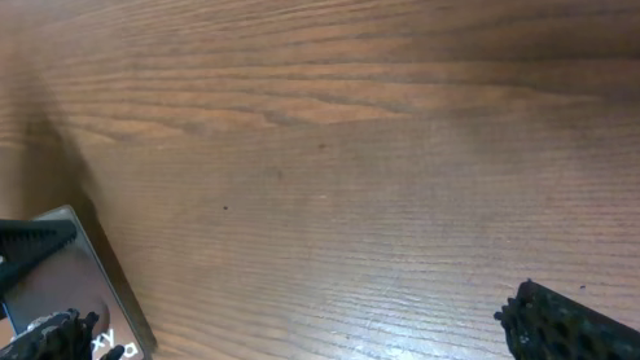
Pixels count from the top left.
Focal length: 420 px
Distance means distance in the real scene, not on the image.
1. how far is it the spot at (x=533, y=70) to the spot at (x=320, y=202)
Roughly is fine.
151 mm
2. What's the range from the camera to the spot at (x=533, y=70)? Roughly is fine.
253 mm
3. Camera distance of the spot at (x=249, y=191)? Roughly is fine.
317 mm
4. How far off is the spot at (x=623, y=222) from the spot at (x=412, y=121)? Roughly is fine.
123 mm
